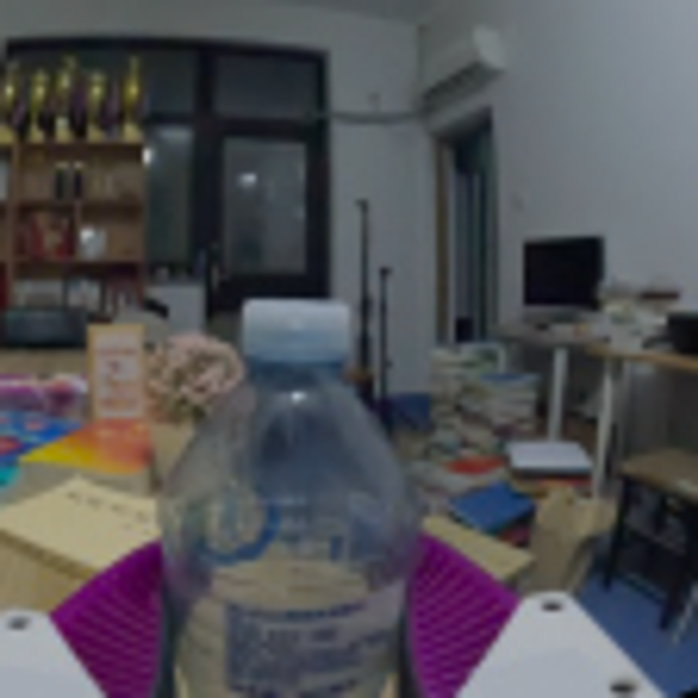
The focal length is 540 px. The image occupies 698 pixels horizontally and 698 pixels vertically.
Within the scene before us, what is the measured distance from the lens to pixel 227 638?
0.319 feet

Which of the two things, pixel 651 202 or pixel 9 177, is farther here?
pixel 9 177

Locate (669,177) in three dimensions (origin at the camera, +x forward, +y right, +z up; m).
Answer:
(1.935, 1.393, 0.695)

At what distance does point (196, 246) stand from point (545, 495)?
2.711m

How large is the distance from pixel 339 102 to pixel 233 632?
4.120m

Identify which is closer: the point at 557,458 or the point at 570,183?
the point at 557,458

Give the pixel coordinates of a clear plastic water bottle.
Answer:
[283,564]

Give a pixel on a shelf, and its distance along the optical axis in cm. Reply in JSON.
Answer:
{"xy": [21, 202], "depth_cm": 272.8}

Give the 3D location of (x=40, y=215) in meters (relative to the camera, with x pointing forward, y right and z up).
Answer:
(2.804, -1.824, 0.793)

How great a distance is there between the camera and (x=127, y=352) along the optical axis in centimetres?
79.8

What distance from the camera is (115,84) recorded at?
2989mm

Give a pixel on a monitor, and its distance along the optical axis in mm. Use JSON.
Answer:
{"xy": [564, 271], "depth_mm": 2587}

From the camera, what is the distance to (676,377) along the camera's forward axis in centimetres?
213.1

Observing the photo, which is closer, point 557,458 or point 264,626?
point 264,626

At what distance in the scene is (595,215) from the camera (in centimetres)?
242.8

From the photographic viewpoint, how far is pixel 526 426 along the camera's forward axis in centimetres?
225.2

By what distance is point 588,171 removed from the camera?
243.2 cm

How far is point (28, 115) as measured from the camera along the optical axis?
2745 millimetres

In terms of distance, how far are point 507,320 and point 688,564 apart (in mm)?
2088

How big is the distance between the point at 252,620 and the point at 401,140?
4.267 meters
